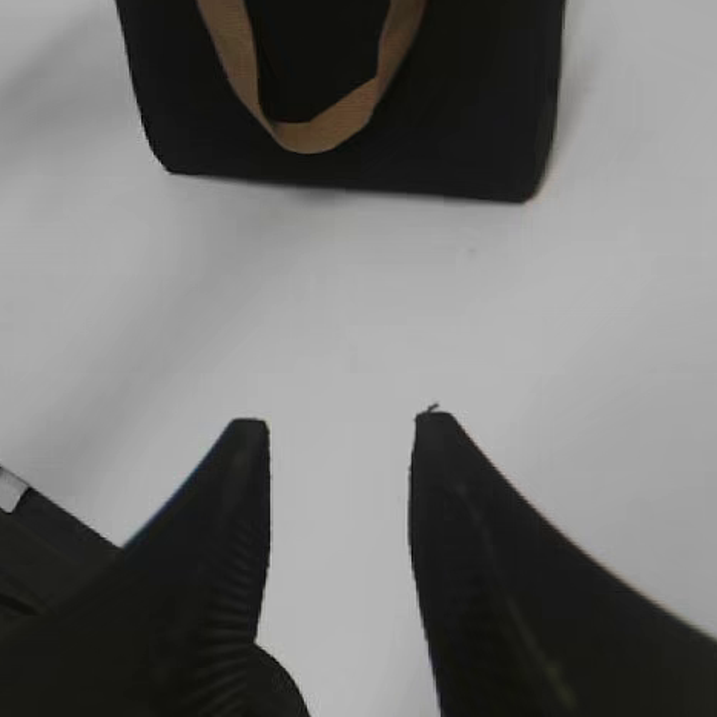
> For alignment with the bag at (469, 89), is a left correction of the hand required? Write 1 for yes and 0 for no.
0
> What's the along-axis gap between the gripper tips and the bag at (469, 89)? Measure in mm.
The bag at (469, 89): 318 mm.
